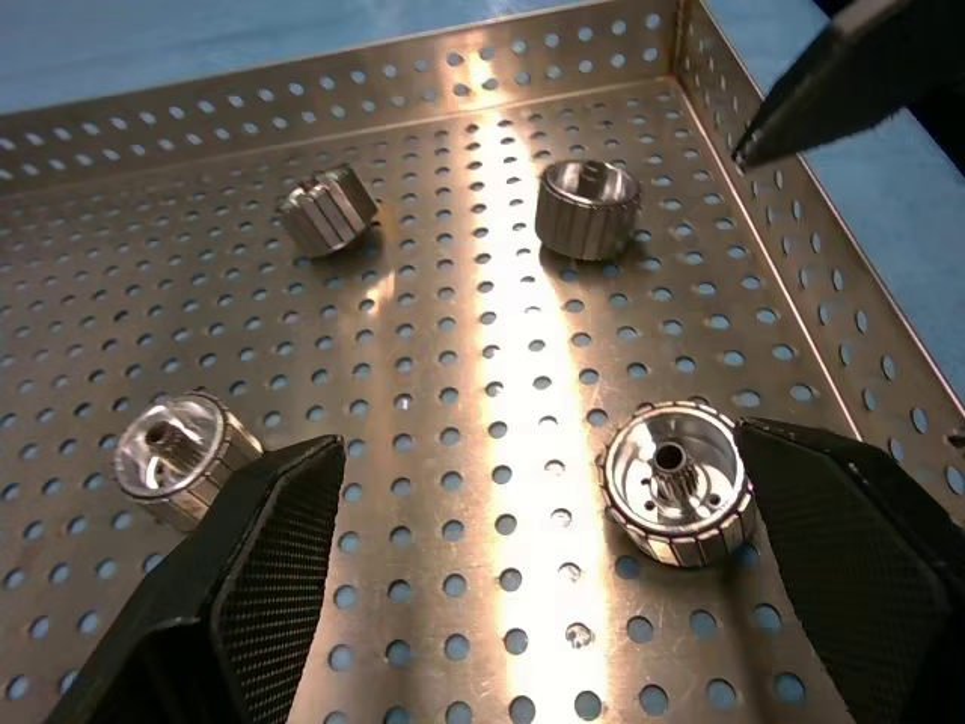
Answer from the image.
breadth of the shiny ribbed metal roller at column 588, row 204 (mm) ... 34
